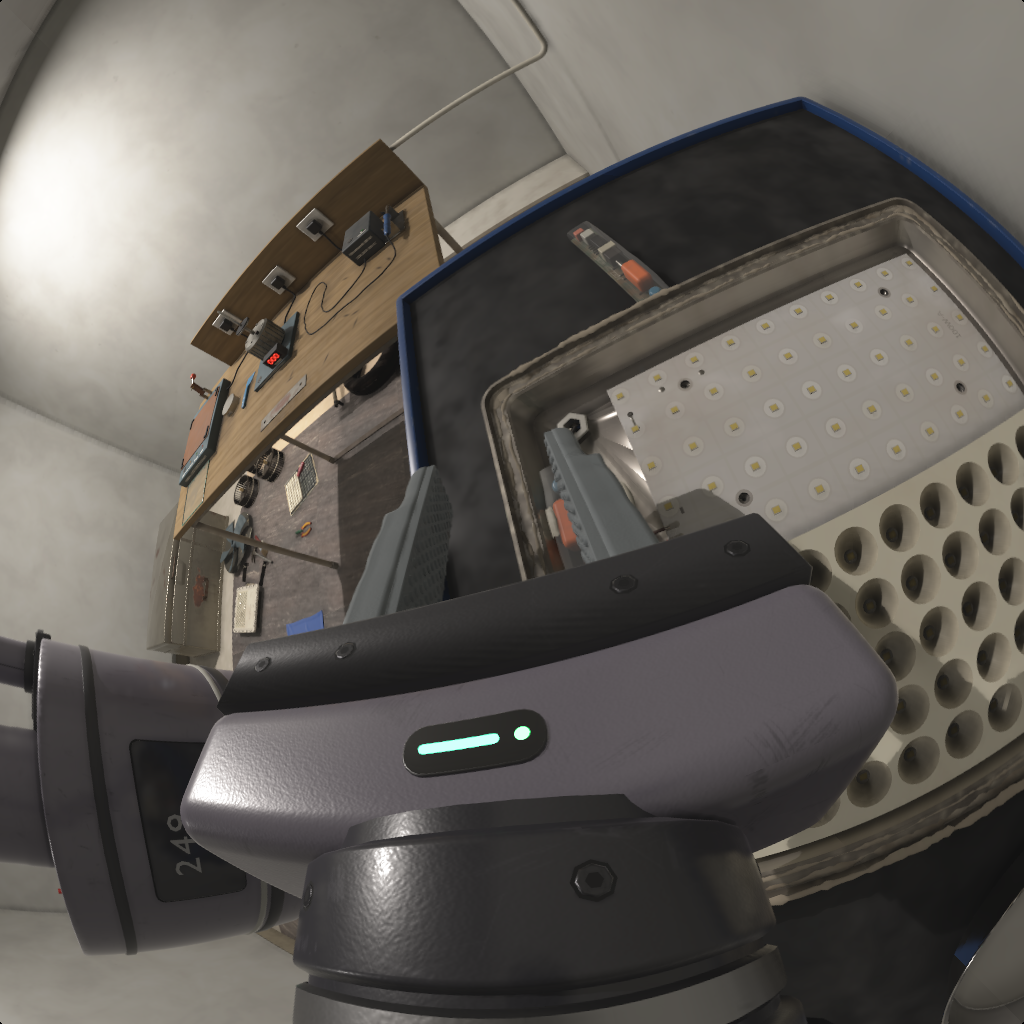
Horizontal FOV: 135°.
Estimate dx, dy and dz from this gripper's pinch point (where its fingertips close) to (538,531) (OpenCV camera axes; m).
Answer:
(0.018, 0.025, 0.011)

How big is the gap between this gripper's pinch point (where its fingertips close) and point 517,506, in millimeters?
26

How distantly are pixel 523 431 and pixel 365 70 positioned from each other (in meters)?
2.153

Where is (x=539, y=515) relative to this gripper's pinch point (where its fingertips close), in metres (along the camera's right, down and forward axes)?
(0.019, 0.018, 0.015)

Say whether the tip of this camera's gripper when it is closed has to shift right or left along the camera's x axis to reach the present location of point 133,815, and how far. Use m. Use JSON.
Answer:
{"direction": "left", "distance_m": 0.285}

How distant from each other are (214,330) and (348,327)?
2.621 feet

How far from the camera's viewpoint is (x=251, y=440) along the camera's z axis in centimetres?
99.8

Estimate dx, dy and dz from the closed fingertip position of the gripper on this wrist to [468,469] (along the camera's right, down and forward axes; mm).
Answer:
(-21, -10, 88)

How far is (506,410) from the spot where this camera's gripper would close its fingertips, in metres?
0.056

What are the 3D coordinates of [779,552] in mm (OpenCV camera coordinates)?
(44, 7, 62)

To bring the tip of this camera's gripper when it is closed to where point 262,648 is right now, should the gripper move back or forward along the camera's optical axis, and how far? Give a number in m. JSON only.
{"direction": "back", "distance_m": 0.106}

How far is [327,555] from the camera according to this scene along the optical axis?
1.885 m

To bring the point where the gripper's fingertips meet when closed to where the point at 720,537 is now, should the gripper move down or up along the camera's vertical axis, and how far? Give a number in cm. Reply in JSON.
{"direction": "down", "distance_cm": 2.1}

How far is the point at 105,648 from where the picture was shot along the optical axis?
6.486 feet

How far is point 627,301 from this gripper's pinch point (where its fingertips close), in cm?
15.5

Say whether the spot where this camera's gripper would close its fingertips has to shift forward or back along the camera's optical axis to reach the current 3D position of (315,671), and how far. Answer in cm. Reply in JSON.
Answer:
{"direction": "back", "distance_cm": 11.6}

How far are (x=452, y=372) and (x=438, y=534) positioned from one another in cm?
19.2

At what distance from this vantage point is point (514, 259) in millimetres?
319

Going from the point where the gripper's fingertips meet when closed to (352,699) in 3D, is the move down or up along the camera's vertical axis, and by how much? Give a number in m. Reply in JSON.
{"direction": "down", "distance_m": 0.047}

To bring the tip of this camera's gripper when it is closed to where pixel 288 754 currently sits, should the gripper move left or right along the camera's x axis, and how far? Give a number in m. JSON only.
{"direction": "left", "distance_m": 0.027}
